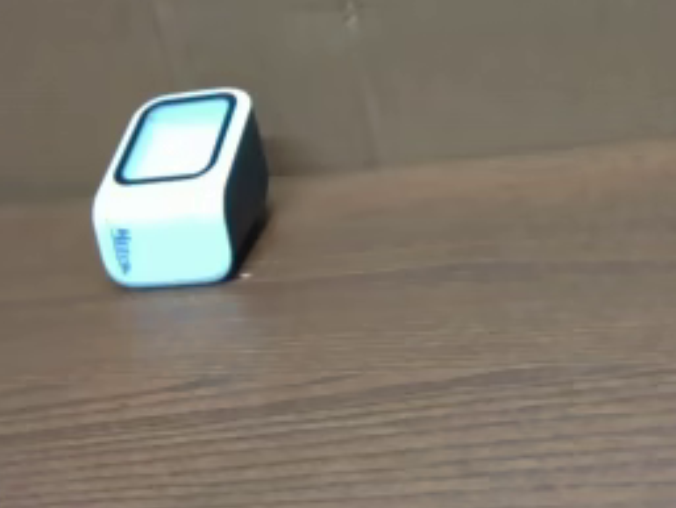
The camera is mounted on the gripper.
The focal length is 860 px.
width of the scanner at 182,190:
0.11 m
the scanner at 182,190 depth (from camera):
0.52 m
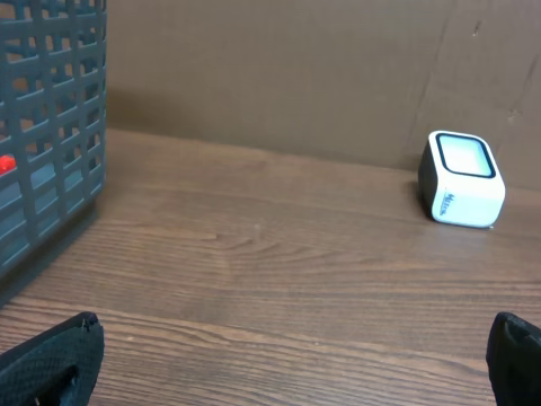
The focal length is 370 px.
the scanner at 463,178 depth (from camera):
0.47 m
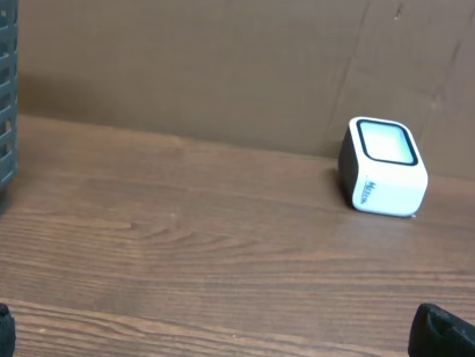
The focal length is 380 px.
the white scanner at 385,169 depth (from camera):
0.47 m
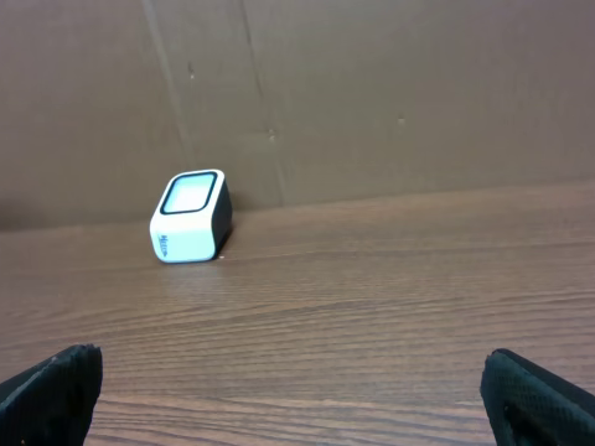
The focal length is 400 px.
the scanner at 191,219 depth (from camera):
0.52 m
